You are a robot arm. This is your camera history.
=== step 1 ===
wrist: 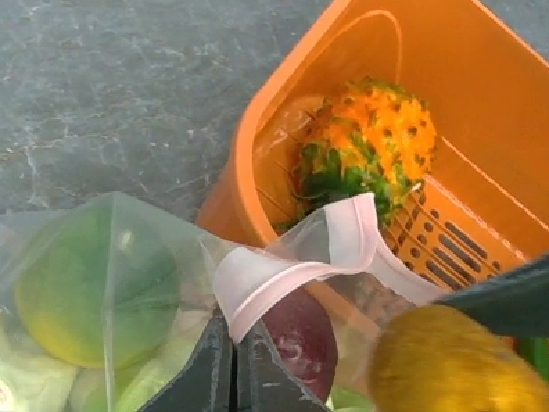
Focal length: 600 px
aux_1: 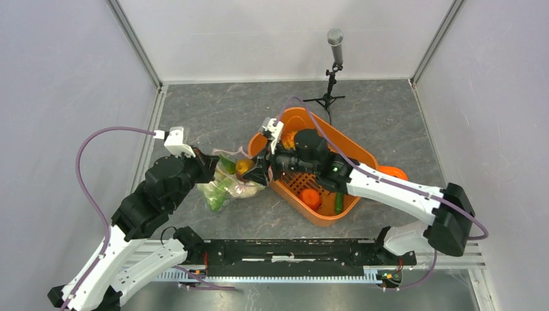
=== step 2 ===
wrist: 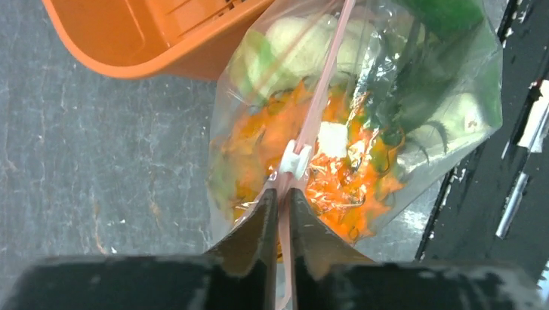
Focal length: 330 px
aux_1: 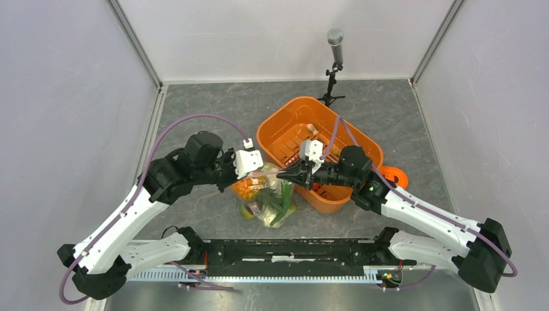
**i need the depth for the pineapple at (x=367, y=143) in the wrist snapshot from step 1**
about 42.9 cm

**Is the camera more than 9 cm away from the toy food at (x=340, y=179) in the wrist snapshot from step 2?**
yes

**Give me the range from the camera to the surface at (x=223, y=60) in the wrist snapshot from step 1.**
about 54.4 cm

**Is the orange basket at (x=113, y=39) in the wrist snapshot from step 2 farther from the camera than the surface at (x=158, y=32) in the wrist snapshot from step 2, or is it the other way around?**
the surface at (x=158, y=32) in the wrist snapshot from step 2

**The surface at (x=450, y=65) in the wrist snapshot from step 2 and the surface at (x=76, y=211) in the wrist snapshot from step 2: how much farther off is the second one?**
about 32.0 cm

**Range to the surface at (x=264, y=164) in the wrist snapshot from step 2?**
about 16.8 cm

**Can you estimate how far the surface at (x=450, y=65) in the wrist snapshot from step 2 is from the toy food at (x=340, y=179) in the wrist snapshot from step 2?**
about 8.8 cm

